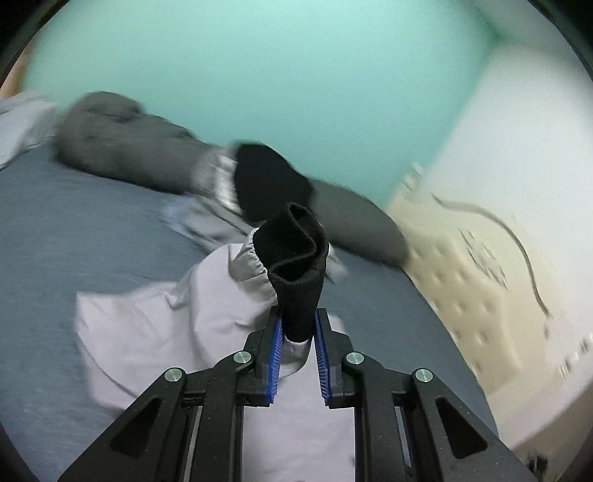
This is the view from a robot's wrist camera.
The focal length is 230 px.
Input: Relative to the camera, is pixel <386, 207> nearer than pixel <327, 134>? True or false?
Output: false
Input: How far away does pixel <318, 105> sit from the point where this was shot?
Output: roughly 95.6 cm
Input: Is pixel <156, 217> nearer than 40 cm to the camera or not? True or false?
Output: false
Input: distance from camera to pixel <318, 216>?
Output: roughly 92.7 cm
